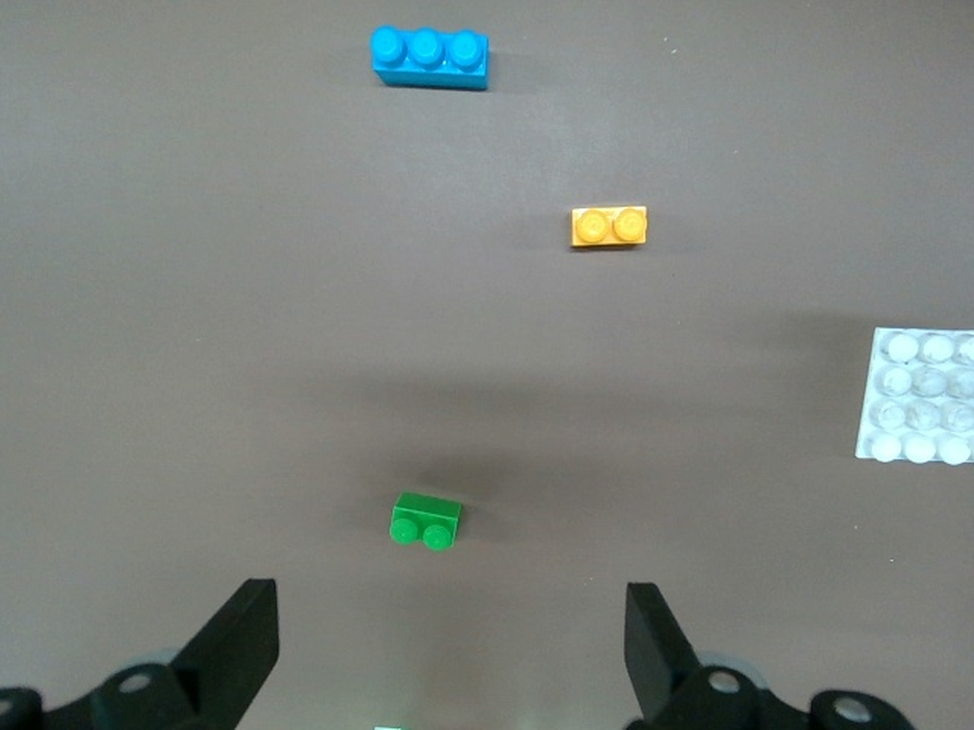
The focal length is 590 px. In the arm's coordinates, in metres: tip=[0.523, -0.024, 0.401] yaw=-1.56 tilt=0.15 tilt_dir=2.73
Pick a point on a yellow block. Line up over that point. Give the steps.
Yellow block: pixel (597, 227)
Going straight down, the gripper lands at: (507, 340)
Error right in the image: about 0.077 m
Error up in the image: about 0.101 m
Image right, in the arm's axes = (cos(yaw), sin(yaw)) = (cos(-1.56), sin(-1.56)) = (0.011, -1.000)
Image up, in the arm's axes = (-sin(yaw), cos(yaw)) = (1.000, 0.011)
Move = error right * image right + error up * image up = 0.077 * (0.011, -1.000) + 0.101 * (1.000, 0.011) = (0.102, -0.076) m
Target = tip + move = (0.523, -0.024) + (0.102, -0.076) = (0.625, -0.100) m
Length of the move = sqrt(0.102^2 + (-0.076)^2) = 0.127 m
Lined up before the move (within 0.02 m)? 0.127 >= 0.02, so no
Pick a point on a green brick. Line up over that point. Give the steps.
Green brick: pixel (423, 517)
Going straight down, the gripper lands at: (507, 340)
Error right in the image: about -0.081 m
Error up in the image: about -0.163 m
Image right, in the arm's axes = (cos(yaw), sin(yaw)) = (cos(-1.56), sin(-1.56)) = (0.011, -1.000)
Image up, in the arm's axes = (-sin(yaw), cos(yaw)) = (1.000, 0.011)
Move = error right * image right + error up * image up = -0.081 * (0.011, -1.000) + (-0.163) * (1.000, 0.011) = (-0.164, 0.079) m
Target = tip + move = (0.523, -0.024) + (-0.164, 0.079) = (0.359, 0.055) m
Length of the move = sqrt((-0.164)^2 + 0.079^2) = 0.182 m
Lined up before the move (within 0.02 m)? 0.182 >= 0.02, so no
